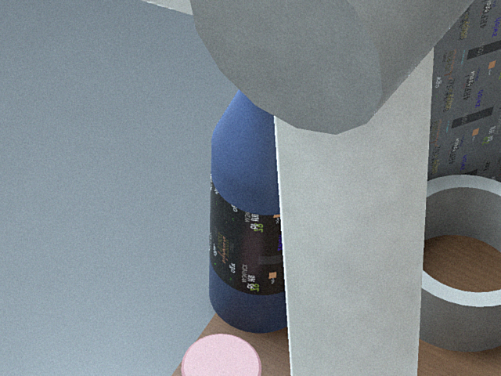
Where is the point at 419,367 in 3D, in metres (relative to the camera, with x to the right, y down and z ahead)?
(0.098, 0.105, 0.814)

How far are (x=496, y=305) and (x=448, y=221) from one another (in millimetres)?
92

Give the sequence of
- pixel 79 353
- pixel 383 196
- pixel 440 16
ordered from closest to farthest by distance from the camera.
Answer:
pixel 440 16
pixel 383 196
pixel 79 353

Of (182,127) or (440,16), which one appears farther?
(182,127)

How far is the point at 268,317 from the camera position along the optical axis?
813 mm

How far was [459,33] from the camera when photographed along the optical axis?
0.75m

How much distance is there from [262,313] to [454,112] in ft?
0.53

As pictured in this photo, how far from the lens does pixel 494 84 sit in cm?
80.3

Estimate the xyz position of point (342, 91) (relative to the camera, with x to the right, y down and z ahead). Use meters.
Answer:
(0.023, -0.024, 0.352)

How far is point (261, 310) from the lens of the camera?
31.74 inches

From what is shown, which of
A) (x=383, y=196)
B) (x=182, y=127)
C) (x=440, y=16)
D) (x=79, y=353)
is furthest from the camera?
(x=182, y=127)

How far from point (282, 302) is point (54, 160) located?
194mm

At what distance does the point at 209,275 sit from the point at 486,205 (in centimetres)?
17.3

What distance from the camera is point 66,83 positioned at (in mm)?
944

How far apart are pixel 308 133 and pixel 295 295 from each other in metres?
0.08

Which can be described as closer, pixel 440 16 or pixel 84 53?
pixel 440 16

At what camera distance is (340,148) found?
0.39 metres

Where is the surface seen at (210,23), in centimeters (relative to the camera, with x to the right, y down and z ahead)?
(-1.1, -4.3, 36.6)

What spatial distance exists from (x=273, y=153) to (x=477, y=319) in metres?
0.17

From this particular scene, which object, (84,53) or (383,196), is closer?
(383,196)

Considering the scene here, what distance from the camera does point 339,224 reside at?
41.2 cm

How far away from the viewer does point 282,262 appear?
30.39 inches

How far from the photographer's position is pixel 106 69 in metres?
0.95
